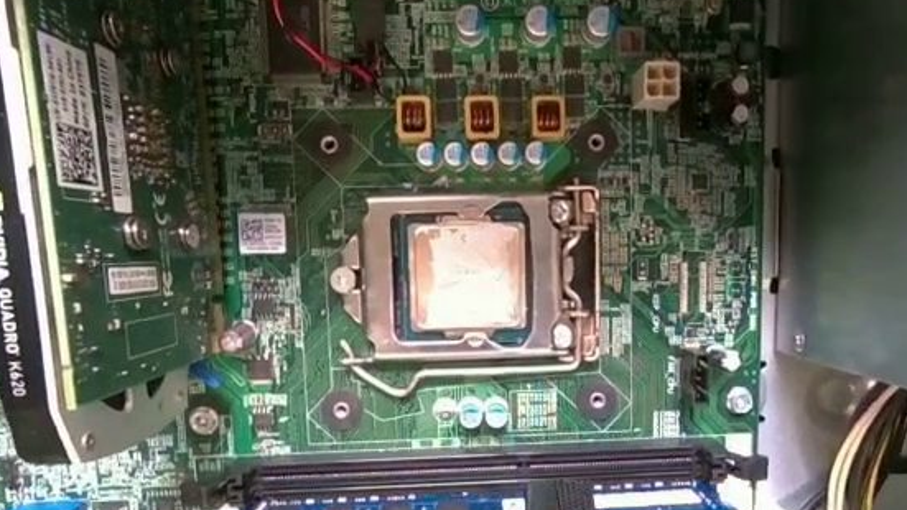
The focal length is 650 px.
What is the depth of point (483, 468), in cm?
18.7
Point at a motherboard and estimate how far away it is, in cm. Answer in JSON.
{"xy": [425, 180], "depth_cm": 18.1}
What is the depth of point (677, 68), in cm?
17.2
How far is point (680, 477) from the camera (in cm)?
18.6
